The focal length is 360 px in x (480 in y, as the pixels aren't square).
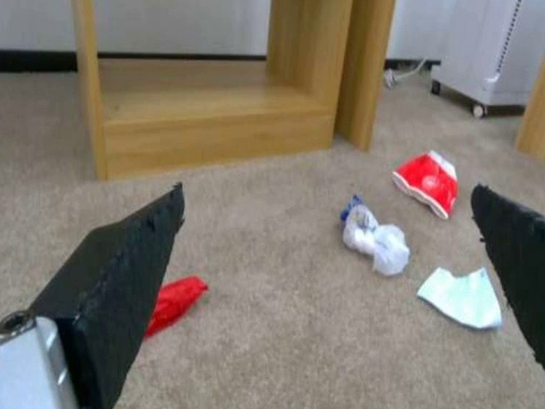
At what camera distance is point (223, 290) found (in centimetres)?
54.5

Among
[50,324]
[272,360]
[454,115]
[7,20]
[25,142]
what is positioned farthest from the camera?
[454,115]

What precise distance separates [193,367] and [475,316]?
1.386ft

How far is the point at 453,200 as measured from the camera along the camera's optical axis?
780 mm

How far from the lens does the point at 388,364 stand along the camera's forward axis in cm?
47.1

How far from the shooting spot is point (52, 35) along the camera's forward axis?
1115 mm

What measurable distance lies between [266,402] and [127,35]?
43.07 inches

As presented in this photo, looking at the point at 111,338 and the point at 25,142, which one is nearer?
the point at 111,338

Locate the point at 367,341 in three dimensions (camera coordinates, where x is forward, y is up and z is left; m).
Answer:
(0.498, -0.146, -0.135)

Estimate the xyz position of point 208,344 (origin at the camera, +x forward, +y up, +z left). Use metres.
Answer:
(0.474, -0.137, 0.083)

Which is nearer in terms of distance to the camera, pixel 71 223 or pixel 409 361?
pixel 409 361

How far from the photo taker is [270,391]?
432 millimetres

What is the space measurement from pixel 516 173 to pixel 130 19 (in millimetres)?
1284

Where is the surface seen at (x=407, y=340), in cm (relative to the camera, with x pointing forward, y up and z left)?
(50.4, -14.9, -19.7)

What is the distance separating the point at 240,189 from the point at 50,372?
699 millimetres

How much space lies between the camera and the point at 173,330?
0.48m

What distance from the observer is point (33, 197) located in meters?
0.66

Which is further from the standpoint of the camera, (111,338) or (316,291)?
(316,291)

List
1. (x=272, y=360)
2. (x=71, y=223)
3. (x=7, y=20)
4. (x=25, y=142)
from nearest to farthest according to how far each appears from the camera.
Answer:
(x=272, y=360) < (x=71, y=223) < (x=25, y=142) < (x=7, y=20)

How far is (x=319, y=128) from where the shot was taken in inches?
36.86

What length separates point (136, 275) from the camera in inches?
3.77

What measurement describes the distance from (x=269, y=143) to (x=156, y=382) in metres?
0.54

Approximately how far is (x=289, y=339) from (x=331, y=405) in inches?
3.61
